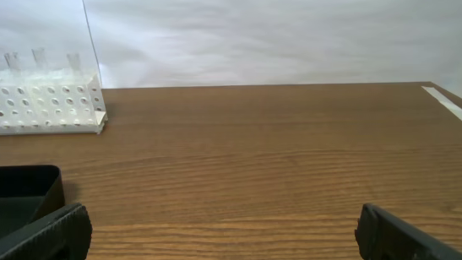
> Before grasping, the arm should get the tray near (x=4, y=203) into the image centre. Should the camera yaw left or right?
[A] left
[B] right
A
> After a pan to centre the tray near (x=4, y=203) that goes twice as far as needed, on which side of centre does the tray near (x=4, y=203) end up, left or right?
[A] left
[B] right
B
